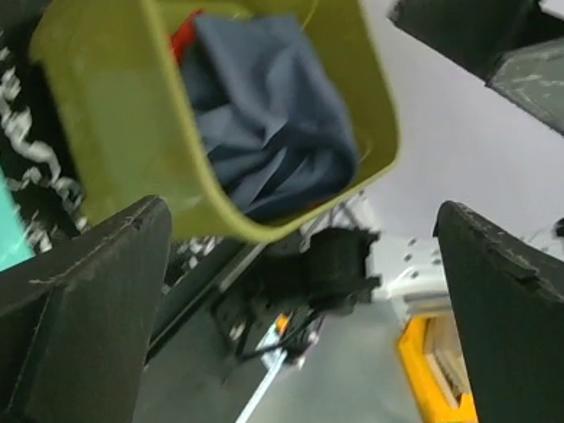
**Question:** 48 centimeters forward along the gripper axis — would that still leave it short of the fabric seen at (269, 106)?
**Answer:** no

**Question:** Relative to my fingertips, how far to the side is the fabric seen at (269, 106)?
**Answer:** Estimate: 3.9 centimeters left.

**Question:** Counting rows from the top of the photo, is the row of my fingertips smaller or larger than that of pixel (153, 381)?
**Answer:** The row number is smaller for the fingertips.

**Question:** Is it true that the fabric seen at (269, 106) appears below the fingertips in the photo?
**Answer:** No.

